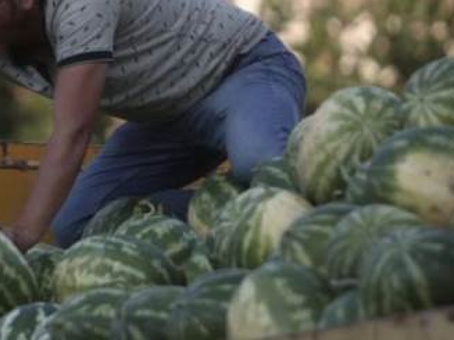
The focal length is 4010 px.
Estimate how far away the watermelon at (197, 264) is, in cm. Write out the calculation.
Edge pixels: (196, 241), (212, 272)
Actual size ≈ 7.5 cm
Apparent size = √((212 - 196)² + (272 - 241)²) = 35 px
Depth = focal length · actual size / apparent size = 4010 · 7.5 / 35 = 859.3 cm
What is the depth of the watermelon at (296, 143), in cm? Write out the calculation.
Edge pixels: (308, 115), (289, 164)
Actual size ≈ 11.9 cm
Apparent size = √((308 - 289)² + (164 - 115)²) = 53 px
Depth = focal length · actual size / apparent size = 4010 · 11.9 / 53 = 900.4 cm
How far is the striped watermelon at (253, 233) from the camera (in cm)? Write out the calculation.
Edge pixels: (289, 189), (223, 266)
Actual size ≈ 20.8 cm
Apparent size = √((289 - 223)² + (266 - 189)²) = 101 px
Depth = focal length · actual size / apparent size = 4010 · 20.8 / 101 = 825.8 cm
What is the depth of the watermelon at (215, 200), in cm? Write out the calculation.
Edge pixels: (228, 176), (189, 224)
Actual size ≈ 16.5 cm
Apparent size = √((228 - 189)² + (224 - 176)²) = 62 px
Depth = focal length · actual size / apparent size = 4010 · 16.5 / 62 = 1067.2 cm
